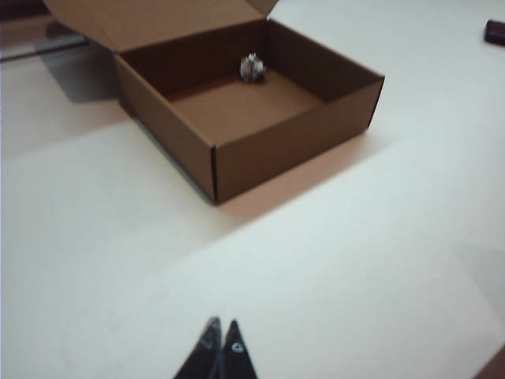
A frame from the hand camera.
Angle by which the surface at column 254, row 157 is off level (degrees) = 90
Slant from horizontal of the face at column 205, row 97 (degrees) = 0
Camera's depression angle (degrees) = 46
